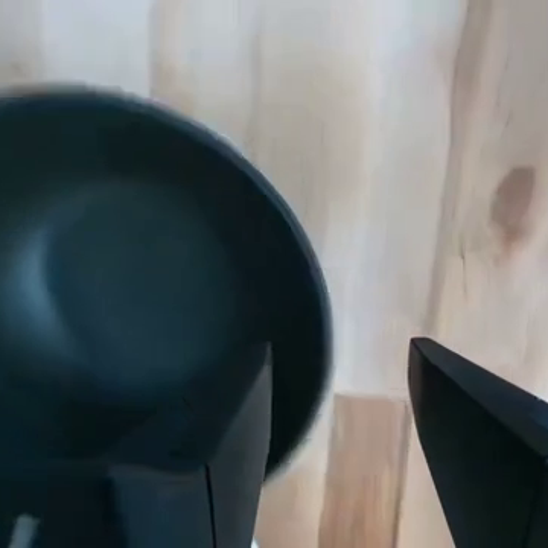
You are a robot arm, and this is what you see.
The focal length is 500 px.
Which way is the black bowl near 79,289 from the fingertips, left or right, and how far, in millimeters?

106 mm left.

How far ahead along the tool axis is the black bowl near 79,289 from the TCP, in millimeters?

101 mm.

